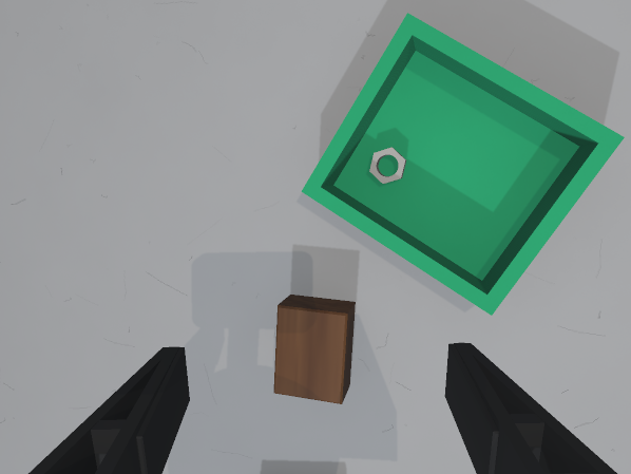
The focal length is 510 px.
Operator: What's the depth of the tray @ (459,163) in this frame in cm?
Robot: Approximately 25.1 centimetres.
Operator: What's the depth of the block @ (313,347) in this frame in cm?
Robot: Approximately 25.8 centimetres.
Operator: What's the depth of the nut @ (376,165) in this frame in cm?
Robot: Approximately 25.2 centimetres.
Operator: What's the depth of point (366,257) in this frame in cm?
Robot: Approximately 27.1 centimetres.
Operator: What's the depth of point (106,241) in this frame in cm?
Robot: Approximately 30.8 centimetres.
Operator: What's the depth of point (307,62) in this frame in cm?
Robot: Approximately 26.6 centimetres.
